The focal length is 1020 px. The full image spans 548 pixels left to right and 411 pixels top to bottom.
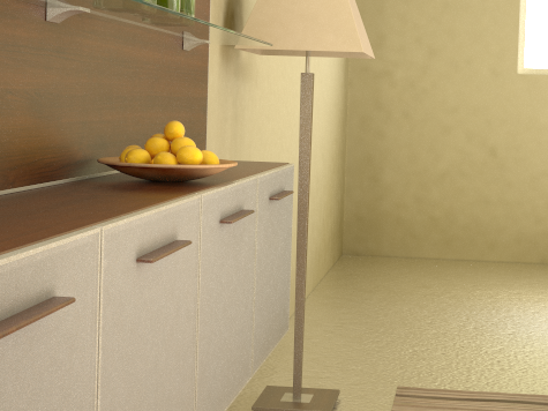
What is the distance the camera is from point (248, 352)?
2846 mm

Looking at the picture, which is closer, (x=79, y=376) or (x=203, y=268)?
(x=79, y=376)

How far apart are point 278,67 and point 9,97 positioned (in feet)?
10.4

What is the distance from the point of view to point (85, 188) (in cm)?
228

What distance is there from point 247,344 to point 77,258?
1.33 metres

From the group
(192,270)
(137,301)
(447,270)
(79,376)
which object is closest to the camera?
(79,376)

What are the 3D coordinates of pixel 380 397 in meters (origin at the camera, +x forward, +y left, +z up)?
(4.39, -0.45, -0.82)

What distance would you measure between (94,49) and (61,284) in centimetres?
115

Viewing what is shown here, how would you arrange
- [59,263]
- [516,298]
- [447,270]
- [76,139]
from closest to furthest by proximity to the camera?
1. [59,263]
2. [76,139]
3. [516,298]
4. [447,270]

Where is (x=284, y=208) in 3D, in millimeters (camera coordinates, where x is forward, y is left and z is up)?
(3299, -35, -8)

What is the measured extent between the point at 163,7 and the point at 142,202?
45 cm

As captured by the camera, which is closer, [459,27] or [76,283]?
[76,283]

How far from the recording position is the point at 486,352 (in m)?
5.19

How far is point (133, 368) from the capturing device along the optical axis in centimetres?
185

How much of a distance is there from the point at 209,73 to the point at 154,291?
198 cm

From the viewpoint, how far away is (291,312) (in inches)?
235

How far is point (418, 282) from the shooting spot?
7.23 metres

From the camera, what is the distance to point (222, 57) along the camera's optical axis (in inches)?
157

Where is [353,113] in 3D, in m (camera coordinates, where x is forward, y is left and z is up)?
(8.33, -0.65, 0.75)

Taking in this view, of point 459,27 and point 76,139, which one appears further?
point 459,27

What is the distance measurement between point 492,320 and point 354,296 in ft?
3.37

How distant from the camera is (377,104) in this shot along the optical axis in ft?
27.2

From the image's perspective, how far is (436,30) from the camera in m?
8.15
